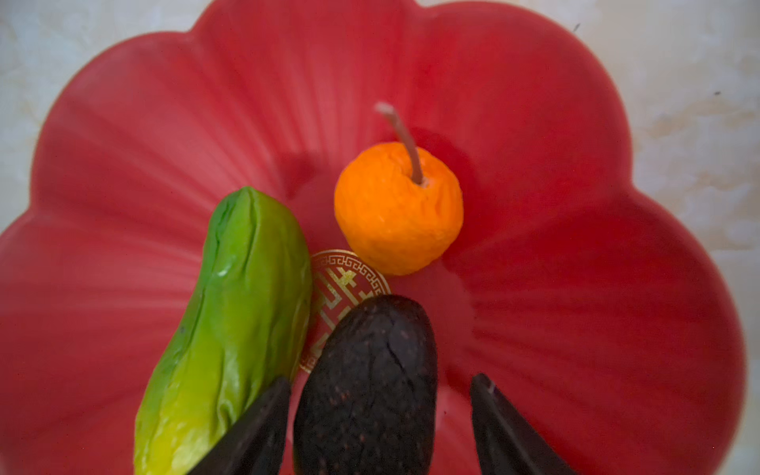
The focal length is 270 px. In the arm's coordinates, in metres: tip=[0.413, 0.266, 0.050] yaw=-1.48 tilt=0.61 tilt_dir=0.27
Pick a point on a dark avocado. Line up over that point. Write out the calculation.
Dark avocado: pixel (365, 416)
Where the gripper would land: (374, 389)
Error right in the picture ~ 0.000 m
Error up in the picture ~ -0.002 m
Picture right, in the arm's axes = (cos(yaw), sin(yaw)) = (cos(-1.48), sin(-1.48)) = (0.091, -0.996)
Picture up, in the arm's axes = (-sin(yaw), cos(yaw)) = (0.996, 0.091)
Move = error right * picture right + error up * picture up = 0.000 * (0.091, -0.996) + (-0.002) * (0.996, 0.091) = (-0.002, 0.000) m
Goal = tip + move = (0.413, 0.266) + (-0.002, 0.000) = (0.411, 0.266) m
Length of the move = sqrt((-0.002)**2 + 0.000**2) = 0.002 m
Lined up before the move (within 0.02 m)? 0.002 < 0.02, so yes
